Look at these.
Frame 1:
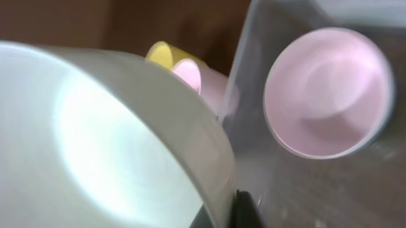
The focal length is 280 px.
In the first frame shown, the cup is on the right.
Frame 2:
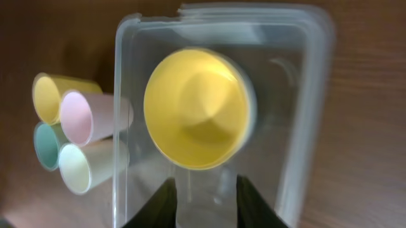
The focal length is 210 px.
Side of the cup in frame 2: left.
